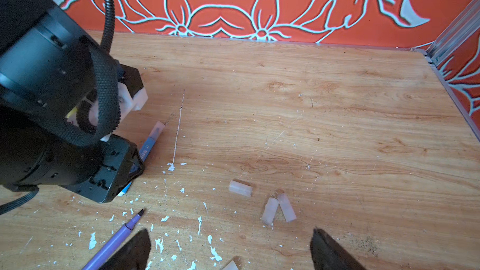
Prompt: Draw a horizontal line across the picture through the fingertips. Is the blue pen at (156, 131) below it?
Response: No.

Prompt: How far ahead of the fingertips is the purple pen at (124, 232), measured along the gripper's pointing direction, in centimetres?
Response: 10.5 centimetres.

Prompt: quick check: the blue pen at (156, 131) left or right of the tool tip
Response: Left.

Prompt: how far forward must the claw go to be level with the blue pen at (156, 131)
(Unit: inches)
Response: 9.5 inches.

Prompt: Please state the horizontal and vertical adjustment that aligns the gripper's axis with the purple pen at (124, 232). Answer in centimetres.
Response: Left by 14.6 centimetres, then down by 13.5 centimetres.

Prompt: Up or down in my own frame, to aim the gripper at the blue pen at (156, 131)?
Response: Down.

